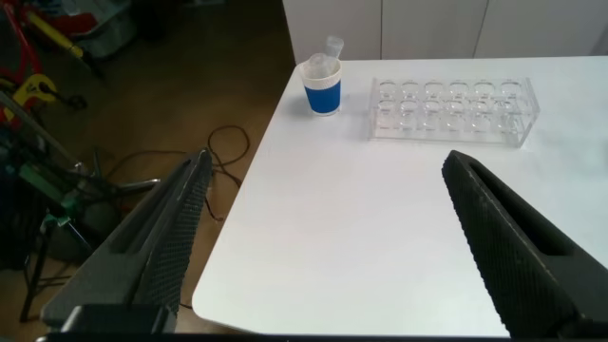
Question: Find how much deeper the surface at <294, 63> is than the surface at <503, 296> in this image. In cm, please.
Answer: 209 cm behind.

Question: Let me check the distance from the surface at <289, 323> to the surface at <294, 63>. In cm, please.
Answer: Estimated: 203 cm.

Question: Compute the depth of the surface at <289, 323> in camera coordinates. In cm, please.
Answer: Roughly 38 cm.

